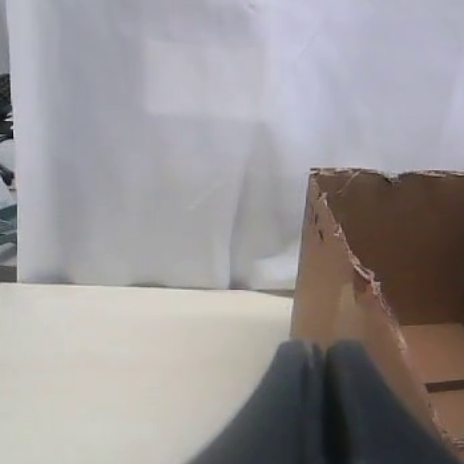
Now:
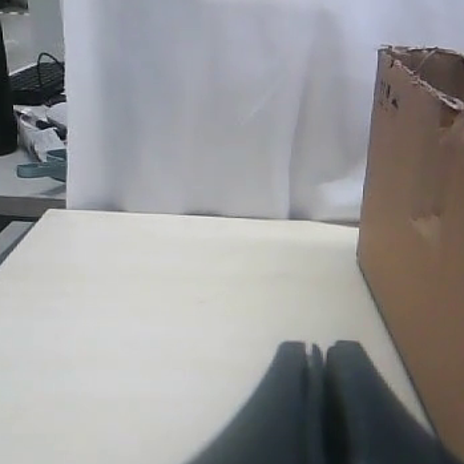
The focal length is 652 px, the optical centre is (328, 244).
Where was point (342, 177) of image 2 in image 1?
[278, 253]
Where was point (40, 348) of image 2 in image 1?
[2, 457]
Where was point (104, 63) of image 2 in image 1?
[52, 159]
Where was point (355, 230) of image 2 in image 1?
[289, 306]
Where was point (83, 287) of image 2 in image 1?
[38, 381]
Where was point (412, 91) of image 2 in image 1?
[334, 237]
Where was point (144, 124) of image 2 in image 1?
[92, 211]
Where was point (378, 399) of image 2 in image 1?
on the gripper
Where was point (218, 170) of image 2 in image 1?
[163, 249]
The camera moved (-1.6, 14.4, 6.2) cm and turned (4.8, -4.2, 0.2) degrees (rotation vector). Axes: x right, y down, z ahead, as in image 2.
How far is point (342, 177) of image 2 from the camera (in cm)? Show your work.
Match in image 1: (278, 253)
Lens distortion: small
Corrected for the turn = (278, 253) rotated by (-4.8, 4.2, -0.2) degrees = (326, 308)
Parallax in y = 308 - 177 = 131 px
Pixels from centre = 308 - 244 = 64 px
Depth = (focal length * move down - pixels from centre * move ahead) / parallax = (652 * 14.4 - 64 * 6.2) / 131 = (9388.8 - 396.8) / 131 = 8992 / 131 = 68.6 cm
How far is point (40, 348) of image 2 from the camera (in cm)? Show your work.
Match in image 1: (2, 457)
Lens distortion: small
Corrected for the turn = (2, 457) rotated by (-4.8, 4.2, -0.2) degrees = (52, 512)
Parallax in y = 512 - 348 = 164 px
Pixels from centre = 512 - 244 = 268 px
Depth = (focal length * move down - pixels from centre * move ahead) / parallax = (652 * 14.4 - 268 * 6.2) / 164 = (9388.8 - 1661.6) / 164 = 7727.2 / 164 = 47.1 cm
